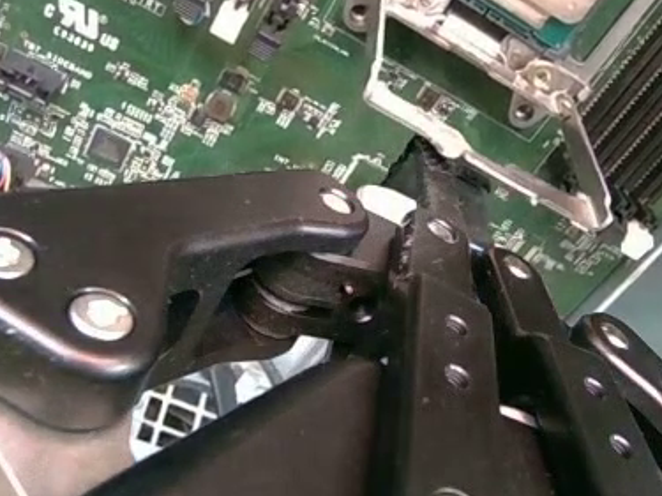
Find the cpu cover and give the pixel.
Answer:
(435, 131)

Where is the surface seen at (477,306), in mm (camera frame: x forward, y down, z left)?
(100, 8, -21)

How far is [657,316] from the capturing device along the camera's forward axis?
20.8 centimetres

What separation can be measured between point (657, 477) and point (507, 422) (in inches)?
0.75

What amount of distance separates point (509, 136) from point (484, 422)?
0.145 meters

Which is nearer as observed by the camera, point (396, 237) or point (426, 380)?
point (426, 380)

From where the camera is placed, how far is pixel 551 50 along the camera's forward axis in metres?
0.185

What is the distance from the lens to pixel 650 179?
0.209 meters

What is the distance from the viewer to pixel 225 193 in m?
0.102

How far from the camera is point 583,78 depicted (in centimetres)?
19.1

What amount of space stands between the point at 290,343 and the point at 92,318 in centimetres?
4.6

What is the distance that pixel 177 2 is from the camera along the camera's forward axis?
0.185 m

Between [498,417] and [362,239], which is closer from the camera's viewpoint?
[498,417]

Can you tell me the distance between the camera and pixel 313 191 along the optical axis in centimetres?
11.6

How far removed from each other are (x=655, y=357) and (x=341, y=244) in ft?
0.185

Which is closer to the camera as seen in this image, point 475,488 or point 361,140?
point 475,488

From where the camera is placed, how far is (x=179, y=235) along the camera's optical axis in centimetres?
8.8

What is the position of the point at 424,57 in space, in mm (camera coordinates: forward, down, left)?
(193, -53, -26)
